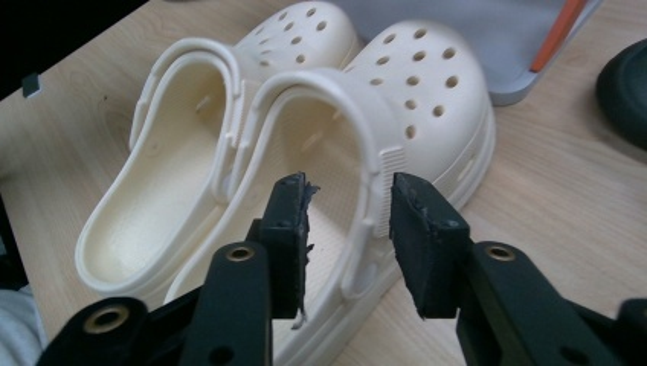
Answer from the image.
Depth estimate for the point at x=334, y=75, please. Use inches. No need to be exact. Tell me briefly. It's about 6 inches away.
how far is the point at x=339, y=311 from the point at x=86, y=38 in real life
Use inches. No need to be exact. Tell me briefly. They're about 21 inches apart.
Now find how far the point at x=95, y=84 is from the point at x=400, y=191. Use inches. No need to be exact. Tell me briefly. Just about 17 inches.
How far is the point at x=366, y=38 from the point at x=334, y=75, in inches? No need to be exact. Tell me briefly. It's about 7 inches.
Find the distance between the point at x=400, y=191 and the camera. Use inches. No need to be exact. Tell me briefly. Roughly 4 inches from the viewpoint.
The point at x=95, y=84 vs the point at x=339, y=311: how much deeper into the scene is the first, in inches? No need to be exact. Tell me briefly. The point at x=95, y=84 is farther by 9 inches.
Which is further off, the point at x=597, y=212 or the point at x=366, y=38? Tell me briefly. Farther: the point at x=366, y=38
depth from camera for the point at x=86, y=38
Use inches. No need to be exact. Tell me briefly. Maybe 19 inches.
